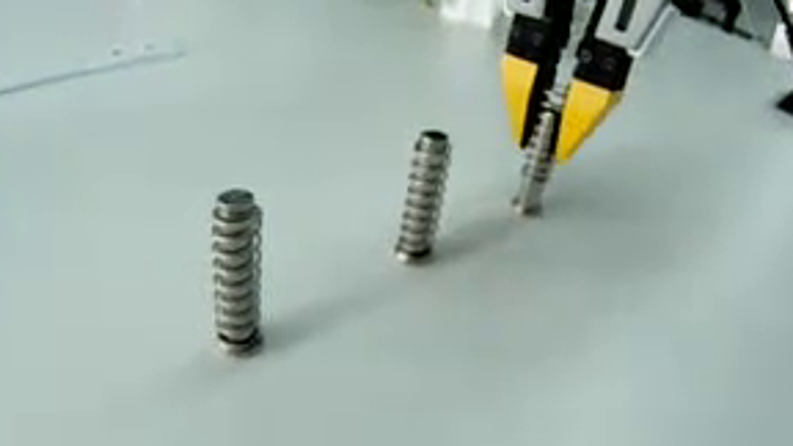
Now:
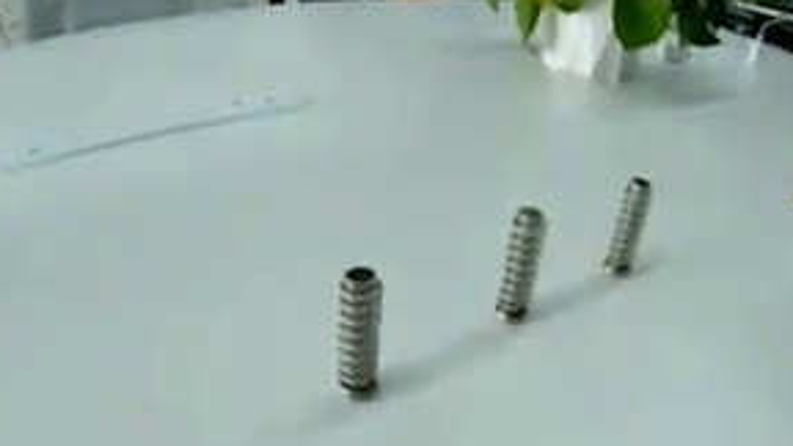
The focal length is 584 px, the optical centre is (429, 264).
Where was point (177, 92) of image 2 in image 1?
[59, 45]
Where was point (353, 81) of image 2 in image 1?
[242, 30]
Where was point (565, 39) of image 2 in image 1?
out of view
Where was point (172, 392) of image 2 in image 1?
[32, 352]
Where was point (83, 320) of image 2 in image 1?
out of view
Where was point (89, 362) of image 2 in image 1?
out of view
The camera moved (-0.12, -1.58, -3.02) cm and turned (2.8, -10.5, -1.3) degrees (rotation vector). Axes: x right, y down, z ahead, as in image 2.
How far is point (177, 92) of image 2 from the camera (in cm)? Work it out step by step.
In image 1: (59, 45)
Lens distortion: too large to triangulate
Estimated depth ≈ 54.7 cm
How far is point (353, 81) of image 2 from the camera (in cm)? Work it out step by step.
In image 1: (242, 30)
Lens distortion: too large to triangulate
Estimated depth ≈ 60.8 cm
